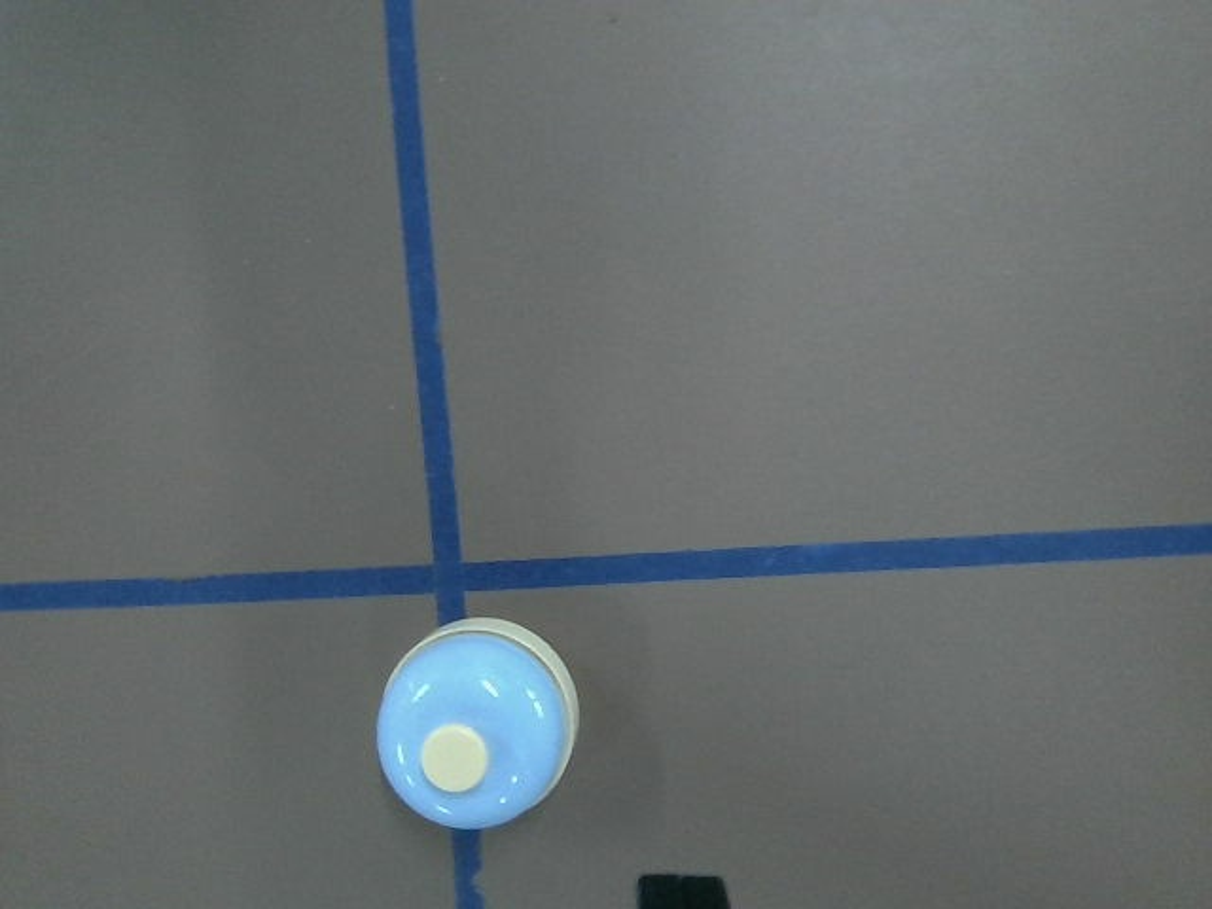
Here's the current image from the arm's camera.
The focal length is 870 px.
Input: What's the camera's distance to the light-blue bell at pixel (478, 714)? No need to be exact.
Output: Approximately 26 cm.
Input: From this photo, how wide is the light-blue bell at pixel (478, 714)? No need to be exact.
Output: Approximately 6 cm.
